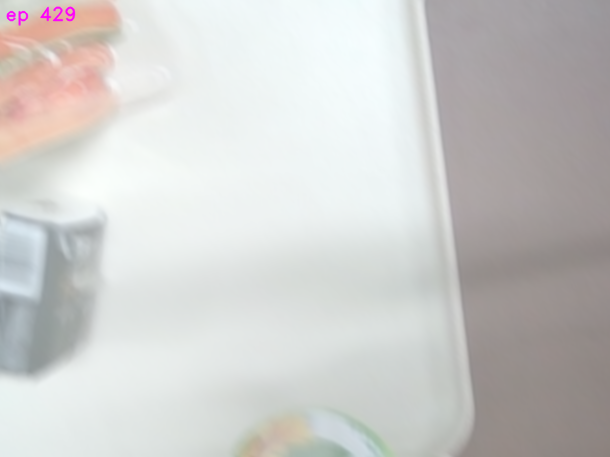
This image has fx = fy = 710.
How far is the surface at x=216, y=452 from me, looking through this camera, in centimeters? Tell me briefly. The surface at x=216, y=452 is at a depth of 37.4 centimetres.
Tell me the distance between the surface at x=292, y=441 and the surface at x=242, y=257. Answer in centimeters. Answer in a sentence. Taking depth into account, the surface at x=292, y=441 and the surface at x=242, y=257 are 18.9 centimetres apart.
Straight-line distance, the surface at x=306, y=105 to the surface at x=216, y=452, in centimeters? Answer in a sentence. The distance from the surface at x=306, y=105 to the surface at x=216, y=452 is 18.6 centimetres.
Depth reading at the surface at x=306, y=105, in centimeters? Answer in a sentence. From the lens, the surface at x=306, y=105 is about 34.3 centimetres away.
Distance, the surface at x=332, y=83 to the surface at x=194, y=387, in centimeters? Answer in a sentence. Taking depth into account, the surface at x=332, y=83 and the surface at x=194, y=387 are 17.0 centimetres apart.
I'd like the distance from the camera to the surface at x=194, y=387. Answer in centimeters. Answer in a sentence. The estimated depth of the surface at x=194, y=387 from the camera is 37.0 centimetres.
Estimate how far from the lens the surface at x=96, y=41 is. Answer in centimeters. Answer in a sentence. The z-distance from the camera to the surface at x=96, y=41 is 33.1 centimetres.
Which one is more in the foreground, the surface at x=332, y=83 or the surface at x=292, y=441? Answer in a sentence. Of the surface at x=332, y=83 and the surface at x=292, y=441, the lower depth value goes to the surface at x=292, y=441.
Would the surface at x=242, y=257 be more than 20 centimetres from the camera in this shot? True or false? true
